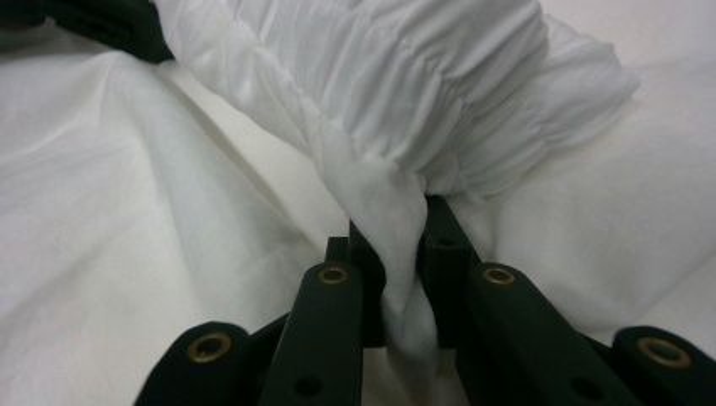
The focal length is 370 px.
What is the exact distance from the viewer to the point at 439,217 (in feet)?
0.28

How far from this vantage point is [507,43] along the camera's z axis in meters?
0.08

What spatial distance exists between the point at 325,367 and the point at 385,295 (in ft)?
0.10

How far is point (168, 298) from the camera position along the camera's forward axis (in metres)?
0.11

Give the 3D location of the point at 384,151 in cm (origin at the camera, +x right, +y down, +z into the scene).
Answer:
(0.6, -1.2, 8.2)

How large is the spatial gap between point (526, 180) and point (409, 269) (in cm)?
5.1

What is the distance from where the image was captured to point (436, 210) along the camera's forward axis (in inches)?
3.53

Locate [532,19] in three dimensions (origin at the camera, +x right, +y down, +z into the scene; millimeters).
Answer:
(38, -40, 79)

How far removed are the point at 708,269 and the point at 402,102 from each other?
0.333ft

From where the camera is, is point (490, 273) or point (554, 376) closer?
point (554, 376)

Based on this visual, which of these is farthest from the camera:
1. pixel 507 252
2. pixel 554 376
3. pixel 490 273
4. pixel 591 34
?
pixel 591 34

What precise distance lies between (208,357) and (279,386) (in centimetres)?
1.4

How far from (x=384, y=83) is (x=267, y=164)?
0.215 ft

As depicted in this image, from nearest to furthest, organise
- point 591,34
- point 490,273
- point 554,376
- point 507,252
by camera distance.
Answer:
point 554,376
point 490,273
point 507,252
point 591,34

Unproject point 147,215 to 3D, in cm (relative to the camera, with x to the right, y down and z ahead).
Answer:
(-7.5, 0.4, 13.1)

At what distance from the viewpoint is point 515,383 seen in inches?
2.13

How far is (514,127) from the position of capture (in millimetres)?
93

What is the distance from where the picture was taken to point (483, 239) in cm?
10.2

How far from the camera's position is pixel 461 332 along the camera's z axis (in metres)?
0.08

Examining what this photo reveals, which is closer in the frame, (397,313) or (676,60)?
(397,313)

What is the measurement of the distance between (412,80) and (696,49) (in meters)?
0.13

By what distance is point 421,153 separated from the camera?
0.277 feet

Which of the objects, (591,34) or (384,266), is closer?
(384,266)
